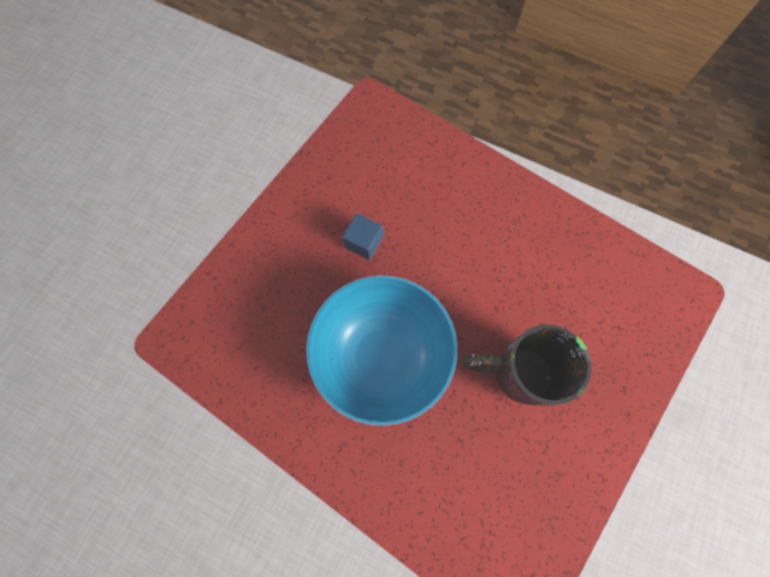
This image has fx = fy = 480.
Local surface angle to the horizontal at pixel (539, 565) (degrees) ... 0°
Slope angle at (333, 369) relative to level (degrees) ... 50°
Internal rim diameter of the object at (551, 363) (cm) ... 6 centimetres
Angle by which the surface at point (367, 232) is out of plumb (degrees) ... 90°
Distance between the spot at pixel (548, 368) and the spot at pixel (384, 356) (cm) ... 17 centimetres
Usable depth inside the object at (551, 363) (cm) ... 8 centimetres
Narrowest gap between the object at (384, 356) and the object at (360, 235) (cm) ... 4 centimetres
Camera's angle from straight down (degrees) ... 17°
